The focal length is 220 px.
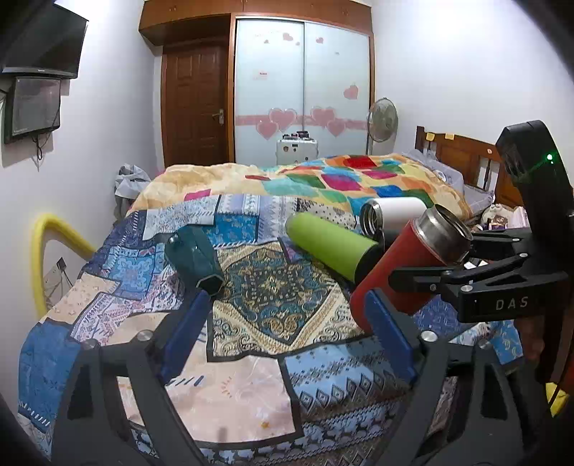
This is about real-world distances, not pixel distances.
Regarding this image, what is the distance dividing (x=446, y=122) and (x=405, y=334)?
5.931ft

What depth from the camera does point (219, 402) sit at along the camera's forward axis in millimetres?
142

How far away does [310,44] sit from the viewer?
164.3 centimetres

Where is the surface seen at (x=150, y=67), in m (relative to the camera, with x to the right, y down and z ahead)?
(-1.648, -1.969, 1.700)

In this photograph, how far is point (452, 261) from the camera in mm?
126

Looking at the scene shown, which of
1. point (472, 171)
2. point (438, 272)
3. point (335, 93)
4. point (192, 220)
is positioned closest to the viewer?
point (438, 272)

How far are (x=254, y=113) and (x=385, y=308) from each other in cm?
220.2

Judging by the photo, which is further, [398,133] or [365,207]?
[398,133]

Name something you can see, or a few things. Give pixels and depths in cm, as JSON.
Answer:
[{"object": "red cup", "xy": [405, 262], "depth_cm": 14.7}, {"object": "dark teal cup", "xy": [197, 258], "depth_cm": 26.5}, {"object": "bedspread", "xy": [273, 298], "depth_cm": 27.9}, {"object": "white cup", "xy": [393, 213], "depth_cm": 37.1}, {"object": "green cup", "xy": [330, 247], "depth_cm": 30.7}]

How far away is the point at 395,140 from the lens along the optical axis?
1849 millimetres

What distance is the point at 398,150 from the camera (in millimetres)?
1849

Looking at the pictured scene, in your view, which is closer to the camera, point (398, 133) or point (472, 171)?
point (472, 171)

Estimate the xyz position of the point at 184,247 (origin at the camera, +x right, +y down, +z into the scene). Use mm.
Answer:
(-139, 22, 273)

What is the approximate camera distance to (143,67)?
1518 millimetres

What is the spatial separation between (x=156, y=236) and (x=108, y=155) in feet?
4.448

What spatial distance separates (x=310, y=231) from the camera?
348mm

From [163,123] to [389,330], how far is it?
9.746 ft

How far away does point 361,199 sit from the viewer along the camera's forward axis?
78.1 centimetres
